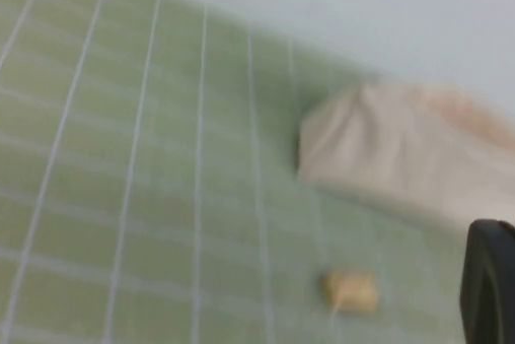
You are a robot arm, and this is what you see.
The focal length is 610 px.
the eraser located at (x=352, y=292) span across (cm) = 2.8
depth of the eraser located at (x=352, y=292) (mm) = 402
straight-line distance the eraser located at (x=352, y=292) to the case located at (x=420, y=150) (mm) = 115
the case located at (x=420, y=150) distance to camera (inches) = 17.6
